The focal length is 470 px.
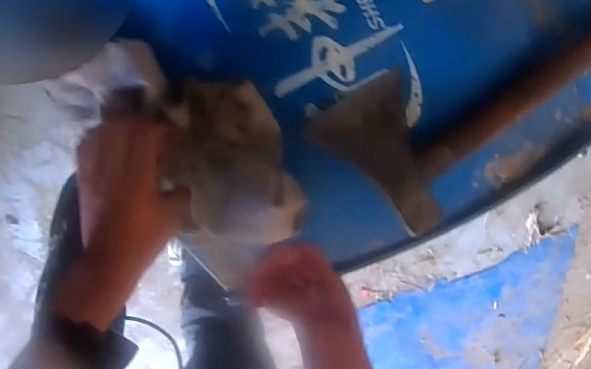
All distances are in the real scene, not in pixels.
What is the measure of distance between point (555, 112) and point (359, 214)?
24.7 cm

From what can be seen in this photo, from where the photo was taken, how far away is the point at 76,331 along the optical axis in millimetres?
308

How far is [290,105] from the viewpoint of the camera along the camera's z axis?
0.394 meters

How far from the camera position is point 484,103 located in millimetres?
406

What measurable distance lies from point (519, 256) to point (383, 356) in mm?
578

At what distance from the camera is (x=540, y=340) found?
72.90 inches

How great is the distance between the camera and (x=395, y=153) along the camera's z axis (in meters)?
0.400

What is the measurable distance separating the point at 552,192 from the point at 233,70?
51.96 inches

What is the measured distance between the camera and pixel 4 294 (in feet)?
3.513

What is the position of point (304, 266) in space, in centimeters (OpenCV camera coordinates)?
(0.7, 6.1, 34.6)

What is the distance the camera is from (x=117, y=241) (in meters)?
0.347

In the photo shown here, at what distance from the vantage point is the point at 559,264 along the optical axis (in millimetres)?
1548

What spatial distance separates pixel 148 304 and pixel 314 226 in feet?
2.663

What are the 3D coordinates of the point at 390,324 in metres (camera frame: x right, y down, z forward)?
(0.305, 0.437, 1.411)

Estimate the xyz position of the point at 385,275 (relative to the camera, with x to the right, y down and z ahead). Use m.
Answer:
(0.261, 0.257, 1.305)

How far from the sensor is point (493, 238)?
1.346m

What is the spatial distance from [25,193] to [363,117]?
2.813 feet
